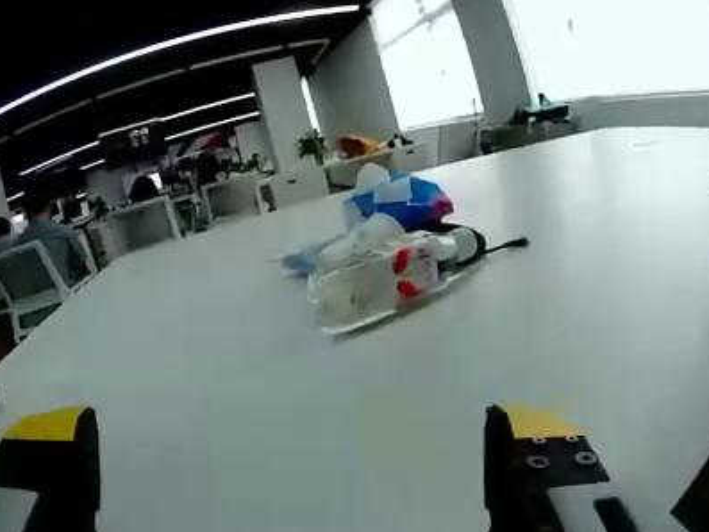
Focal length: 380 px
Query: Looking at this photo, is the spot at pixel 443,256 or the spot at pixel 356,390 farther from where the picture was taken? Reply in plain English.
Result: Looking at the spot at pixel 443,256 and the spot at pixel 356,390, the one further back is the spot at pixel 443,256.
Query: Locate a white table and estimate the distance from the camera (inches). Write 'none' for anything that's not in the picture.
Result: 272,391, 10.3 inches
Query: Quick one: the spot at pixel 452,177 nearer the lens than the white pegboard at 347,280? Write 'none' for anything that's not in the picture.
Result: none
